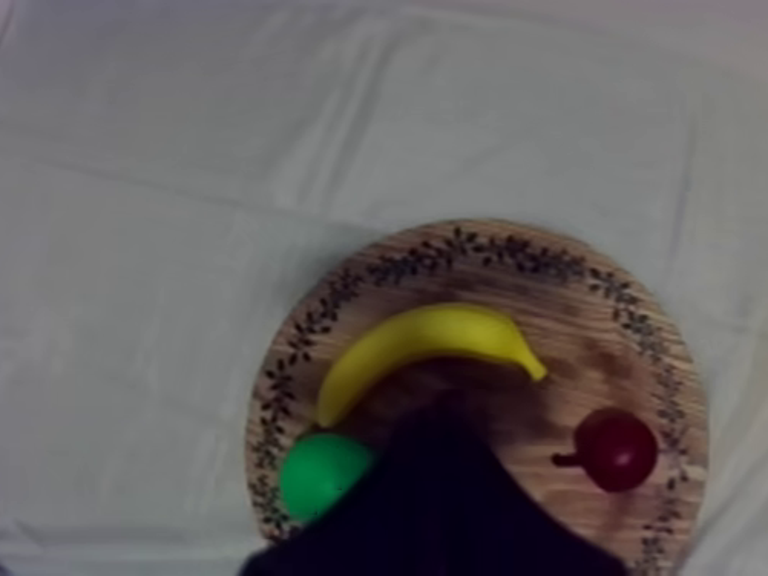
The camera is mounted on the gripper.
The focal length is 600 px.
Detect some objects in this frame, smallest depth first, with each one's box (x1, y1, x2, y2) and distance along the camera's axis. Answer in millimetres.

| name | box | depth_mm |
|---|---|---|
| green ball | [281, 434, 373, 522] | 326 |
| dark red cherry | [552, 407, 659, 492] | 329 |
| yellow banana | [317, 303, 547, 427] | 361 |
| round wooden board | [247, 221, 707, 574] | 378 |

